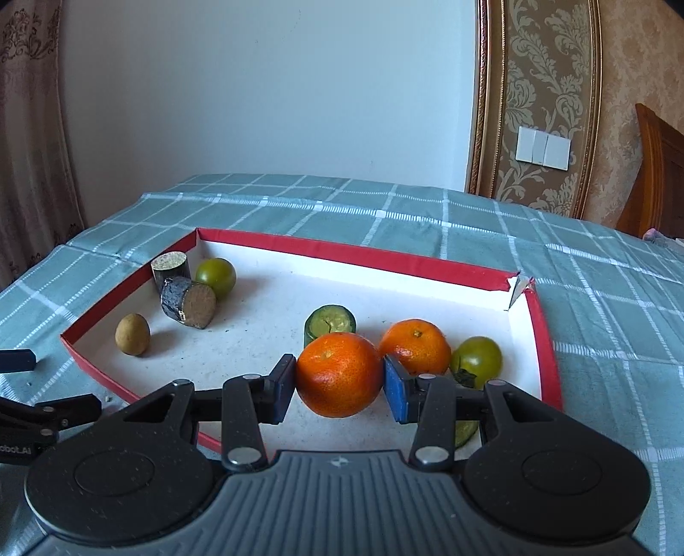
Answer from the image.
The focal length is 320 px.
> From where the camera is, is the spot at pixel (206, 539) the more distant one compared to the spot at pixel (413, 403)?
no
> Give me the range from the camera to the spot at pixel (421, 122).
27.6 inches
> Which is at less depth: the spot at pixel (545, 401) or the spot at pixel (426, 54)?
the spot at pixel (545, 401)
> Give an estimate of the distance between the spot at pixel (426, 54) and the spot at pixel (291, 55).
12.8 inches
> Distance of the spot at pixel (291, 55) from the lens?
24.5 inches
